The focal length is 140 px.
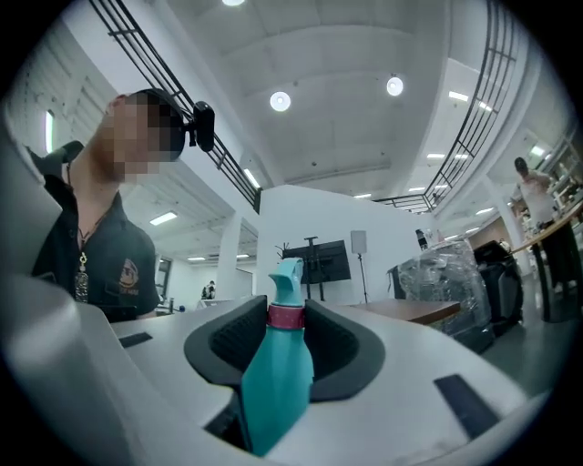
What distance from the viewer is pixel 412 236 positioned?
1981 mm

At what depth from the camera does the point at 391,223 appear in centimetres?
213.6

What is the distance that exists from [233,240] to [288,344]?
240.2 centimetres

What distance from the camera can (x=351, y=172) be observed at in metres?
4.530

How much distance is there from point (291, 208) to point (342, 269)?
1.633 metres

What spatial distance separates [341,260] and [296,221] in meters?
1.214

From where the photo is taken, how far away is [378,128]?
121.53 inches

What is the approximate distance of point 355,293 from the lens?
1925 mm

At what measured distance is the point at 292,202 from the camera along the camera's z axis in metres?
2.909

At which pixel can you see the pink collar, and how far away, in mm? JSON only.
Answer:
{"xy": [286, 316], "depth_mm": 90}

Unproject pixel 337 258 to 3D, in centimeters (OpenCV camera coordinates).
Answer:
(69.1, 39.0, 185.7)

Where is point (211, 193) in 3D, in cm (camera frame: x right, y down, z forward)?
(-120.0, -59.6, 195.9)

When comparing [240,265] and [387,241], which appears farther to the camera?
[240,265]

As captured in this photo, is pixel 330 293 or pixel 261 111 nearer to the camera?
pixel 330 293

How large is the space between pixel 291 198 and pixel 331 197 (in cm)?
83.6

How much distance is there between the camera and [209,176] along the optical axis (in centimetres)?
184.0

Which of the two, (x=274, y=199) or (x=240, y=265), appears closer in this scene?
(x=274, y=199)

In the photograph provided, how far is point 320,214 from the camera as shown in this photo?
259.6cm
